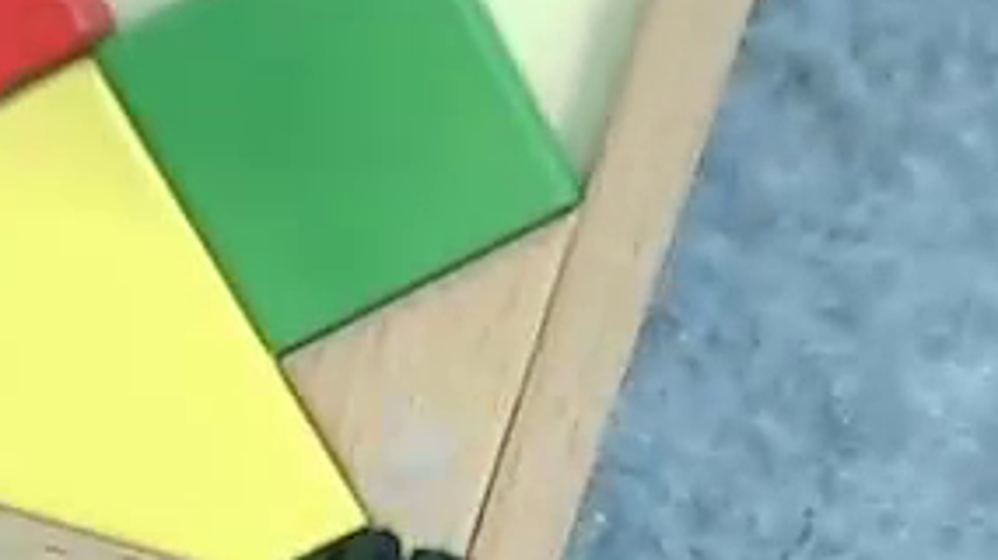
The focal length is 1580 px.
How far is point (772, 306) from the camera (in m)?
0.167
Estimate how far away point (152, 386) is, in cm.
16.2
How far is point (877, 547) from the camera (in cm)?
17.3
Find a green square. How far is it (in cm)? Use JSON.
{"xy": [337, 110], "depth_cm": 15.3}
